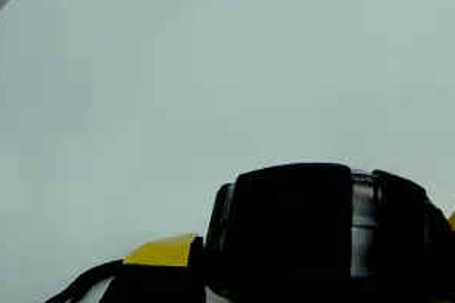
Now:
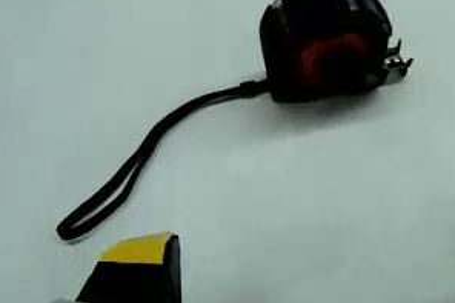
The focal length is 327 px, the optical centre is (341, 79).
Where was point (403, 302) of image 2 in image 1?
out of view
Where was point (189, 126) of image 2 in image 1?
hidden
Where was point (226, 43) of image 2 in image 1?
[215, 167]
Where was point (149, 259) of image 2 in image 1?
on the gripper
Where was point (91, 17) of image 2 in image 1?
[85, 73]
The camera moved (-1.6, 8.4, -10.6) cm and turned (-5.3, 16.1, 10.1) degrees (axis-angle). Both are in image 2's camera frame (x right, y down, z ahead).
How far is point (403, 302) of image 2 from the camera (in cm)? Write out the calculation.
In image 1: out of view, so can't triangulate
Estimated depth: about 16.0 cm
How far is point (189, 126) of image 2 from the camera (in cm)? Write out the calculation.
In image 1: hidden, so can't triangulate
Estimated depth: about 20.9 cm
